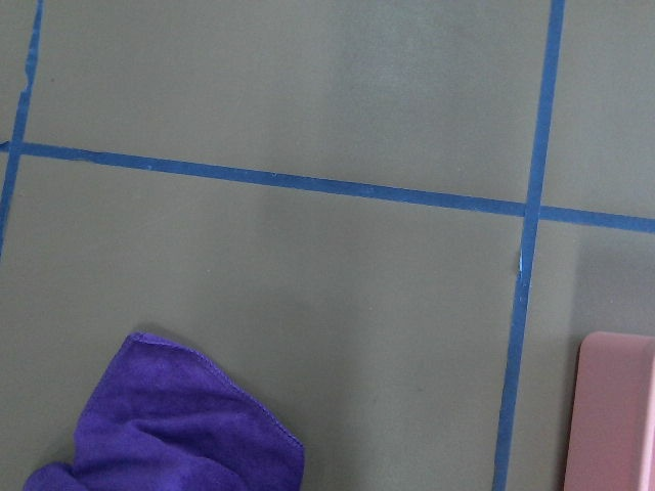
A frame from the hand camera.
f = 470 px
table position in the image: <542, 409>
